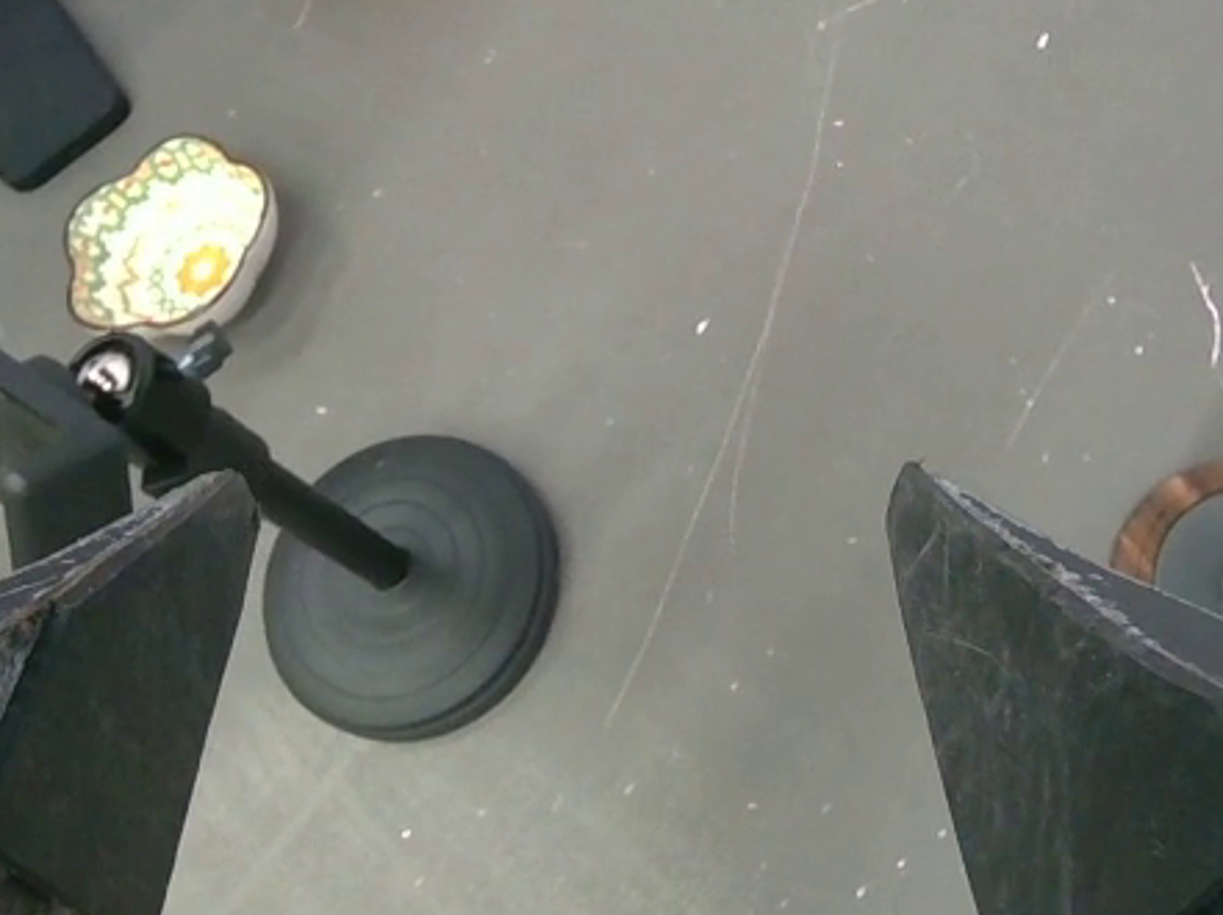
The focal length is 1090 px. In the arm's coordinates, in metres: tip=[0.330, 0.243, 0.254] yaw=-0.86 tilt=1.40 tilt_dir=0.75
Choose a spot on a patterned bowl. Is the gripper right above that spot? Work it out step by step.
Patterned bowl: pixel (170, 242)
Spot straight below the gripper: (745, 771)
Gap right in the image ≈ -0.246 m
Gap up in the image ≈ 0.234 m
Image right, in the arm's axes = (cos(yaw), sin(yaw)) = (cos(-0.86), sin(-0.86)) = (0.652, -0.758)
Image up, in the arm's axes = (-sin(yaw), cos(yaw)) = (0.758, 0.652)
Move = gap right * image right + gap up * image up = -0.246 * (0.652, -0.758) + 0.234 * (0.758, 0.652) = (0.017, 0.339) m
Goal = tip + move = (0.330, 0.243) + (0.017, 0.339) = (0.347, 0.582) m
Length of the move = sqrt(0.017^2 + 0.339^2) = 0.339 m
Lined up (within 0.02 m)? 0.339 >= 0.02, so no
